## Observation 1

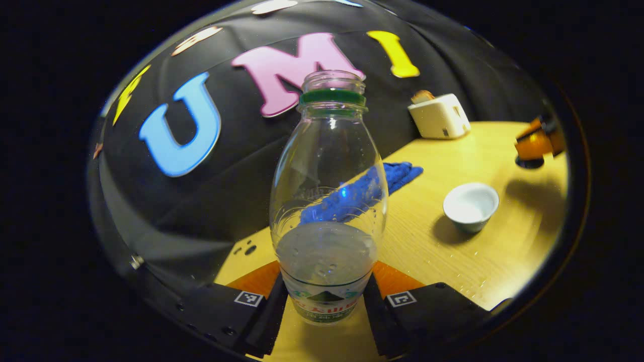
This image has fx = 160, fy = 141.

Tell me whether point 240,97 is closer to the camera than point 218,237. yes
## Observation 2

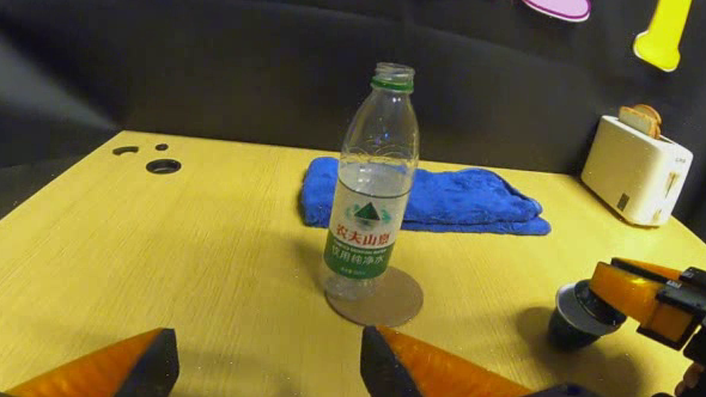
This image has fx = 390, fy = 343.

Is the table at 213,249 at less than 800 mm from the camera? yes
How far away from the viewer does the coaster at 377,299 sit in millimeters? 364 mm
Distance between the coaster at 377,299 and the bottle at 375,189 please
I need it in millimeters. 140 mm
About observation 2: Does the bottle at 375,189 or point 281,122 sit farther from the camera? point 281,122
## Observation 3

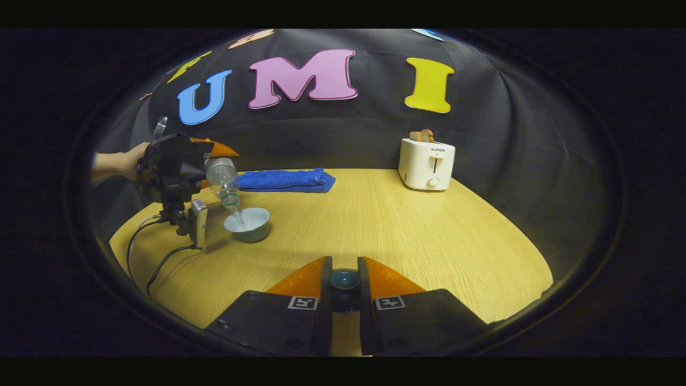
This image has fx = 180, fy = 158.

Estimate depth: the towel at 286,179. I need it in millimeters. 507 mm
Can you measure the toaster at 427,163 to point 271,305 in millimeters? 462 mm
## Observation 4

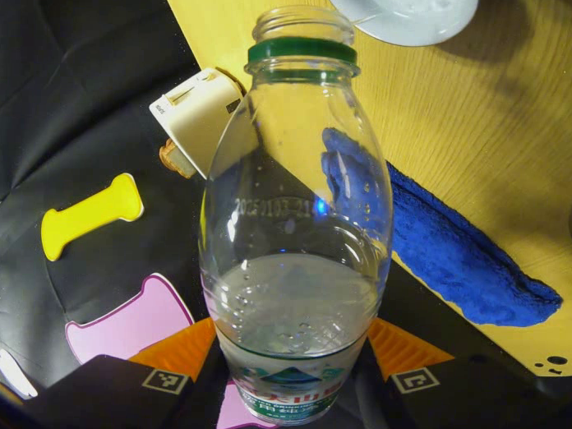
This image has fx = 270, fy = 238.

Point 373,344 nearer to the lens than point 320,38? no
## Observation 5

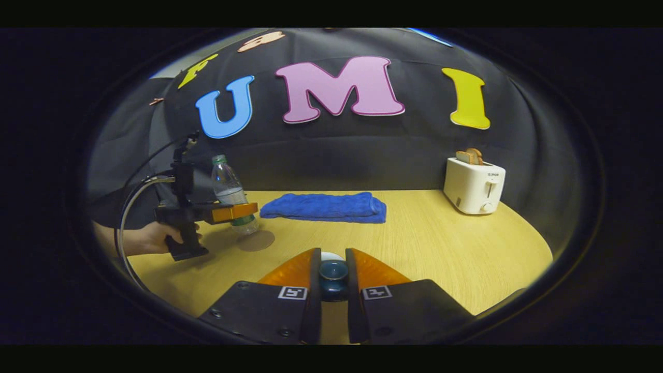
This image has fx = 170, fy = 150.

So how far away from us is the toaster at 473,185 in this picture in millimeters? 302 mm
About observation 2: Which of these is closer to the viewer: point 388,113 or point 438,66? point 388,113
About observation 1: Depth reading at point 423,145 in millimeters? 468 mm
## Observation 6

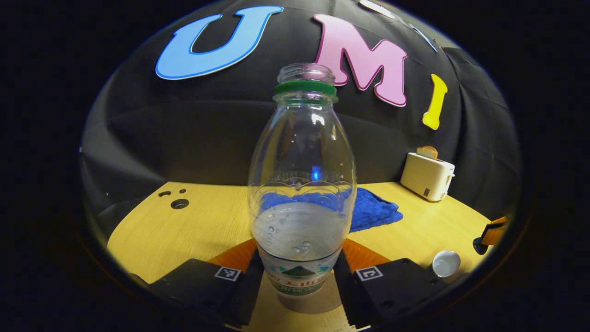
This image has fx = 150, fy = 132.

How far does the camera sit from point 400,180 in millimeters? 552 mm
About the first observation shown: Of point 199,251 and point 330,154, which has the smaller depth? point 330,154
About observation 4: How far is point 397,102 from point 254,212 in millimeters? 232 mm
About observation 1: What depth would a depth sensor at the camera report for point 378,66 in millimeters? 382 mm
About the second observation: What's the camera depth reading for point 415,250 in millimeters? 455 mm
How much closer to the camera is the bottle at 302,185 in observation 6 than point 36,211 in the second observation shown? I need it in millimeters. 291 mm
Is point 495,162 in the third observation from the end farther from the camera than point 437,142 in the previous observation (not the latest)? no
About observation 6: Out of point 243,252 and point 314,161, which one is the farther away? point 243,252
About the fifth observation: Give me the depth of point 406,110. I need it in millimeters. 405 mm
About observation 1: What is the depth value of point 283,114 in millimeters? 381 mm
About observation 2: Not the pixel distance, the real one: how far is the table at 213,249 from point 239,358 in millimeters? 156 mm
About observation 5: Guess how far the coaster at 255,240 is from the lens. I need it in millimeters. 378 mm
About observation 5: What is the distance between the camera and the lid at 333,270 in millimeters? 112 mm
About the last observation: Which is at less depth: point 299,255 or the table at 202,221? point 299,255
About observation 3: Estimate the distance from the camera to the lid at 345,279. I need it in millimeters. 114 mm
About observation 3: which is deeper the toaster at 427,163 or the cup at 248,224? the toaster
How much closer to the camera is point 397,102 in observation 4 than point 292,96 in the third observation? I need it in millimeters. 239 mm
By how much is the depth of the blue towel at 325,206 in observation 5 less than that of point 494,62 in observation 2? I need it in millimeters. 74 mm
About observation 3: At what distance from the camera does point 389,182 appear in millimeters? 538 mm
